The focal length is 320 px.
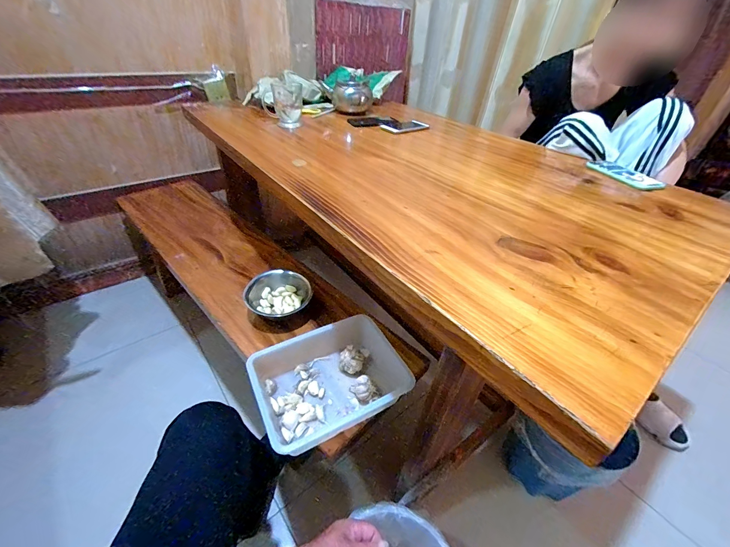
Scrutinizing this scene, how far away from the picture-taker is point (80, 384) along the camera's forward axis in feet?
3.438

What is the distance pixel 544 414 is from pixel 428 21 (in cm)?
211.5

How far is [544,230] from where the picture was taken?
0.528m

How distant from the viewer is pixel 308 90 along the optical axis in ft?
3.898

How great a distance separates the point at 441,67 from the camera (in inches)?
68.72

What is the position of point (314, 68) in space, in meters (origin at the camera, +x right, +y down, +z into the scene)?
(-0.216, -0.869, 1.344)

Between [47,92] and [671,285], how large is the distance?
1.445 metres

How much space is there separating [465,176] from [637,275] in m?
0.361

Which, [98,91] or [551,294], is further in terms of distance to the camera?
[98,91]

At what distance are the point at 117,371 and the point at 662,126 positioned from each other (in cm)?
187.6

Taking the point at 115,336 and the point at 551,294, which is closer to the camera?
the point at 551,294

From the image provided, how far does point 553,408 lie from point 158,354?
129.3cm

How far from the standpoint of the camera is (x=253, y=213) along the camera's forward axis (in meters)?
1.104

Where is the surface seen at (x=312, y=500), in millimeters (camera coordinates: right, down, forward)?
(-143, 613, 856)

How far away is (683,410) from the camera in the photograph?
3.612ft

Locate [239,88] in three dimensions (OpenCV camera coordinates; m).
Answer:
(-0.509, -0.752, 1.290)

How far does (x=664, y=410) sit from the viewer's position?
105.7 cm

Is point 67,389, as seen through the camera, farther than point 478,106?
No

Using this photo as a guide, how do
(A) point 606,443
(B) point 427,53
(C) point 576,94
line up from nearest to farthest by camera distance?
(A) point 606,443 < (C) point 576,94 < (B) point 427,53

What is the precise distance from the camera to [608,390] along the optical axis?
291 mm

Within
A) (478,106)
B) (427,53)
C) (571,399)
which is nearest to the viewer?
(571,399)

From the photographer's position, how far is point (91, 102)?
1039mm

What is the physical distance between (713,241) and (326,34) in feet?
4.739
